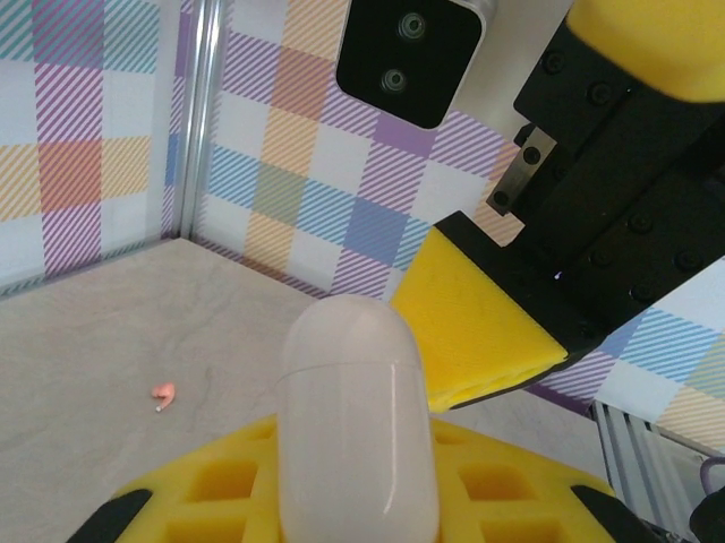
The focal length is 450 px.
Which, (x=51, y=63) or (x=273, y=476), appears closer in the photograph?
(x=273, y=476)

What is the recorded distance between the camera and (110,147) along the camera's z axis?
0.608 m

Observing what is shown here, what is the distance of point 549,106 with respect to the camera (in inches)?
4.84

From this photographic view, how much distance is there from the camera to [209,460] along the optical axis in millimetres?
68

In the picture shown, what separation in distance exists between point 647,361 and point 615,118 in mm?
628

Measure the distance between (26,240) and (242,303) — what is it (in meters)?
0.275

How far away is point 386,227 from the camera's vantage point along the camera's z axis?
2.267 feet

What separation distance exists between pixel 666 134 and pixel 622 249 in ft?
0.107

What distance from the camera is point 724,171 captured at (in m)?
0.111

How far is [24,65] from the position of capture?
470 millimetres

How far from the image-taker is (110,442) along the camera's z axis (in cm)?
38.2

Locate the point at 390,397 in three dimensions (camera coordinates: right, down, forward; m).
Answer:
(0.004, 0.015, 0.054)

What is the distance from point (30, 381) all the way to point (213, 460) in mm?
458

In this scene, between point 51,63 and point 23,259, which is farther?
point 23,259

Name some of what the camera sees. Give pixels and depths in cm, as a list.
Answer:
- charging case (357,419): 5.2 cm

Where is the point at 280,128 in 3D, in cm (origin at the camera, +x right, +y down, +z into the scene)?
(-11.9, -22.8, 70.1)

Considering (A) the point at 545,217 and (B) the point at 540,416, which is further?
(B) the point at 540,416

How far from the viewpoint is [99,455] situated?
1.213ft
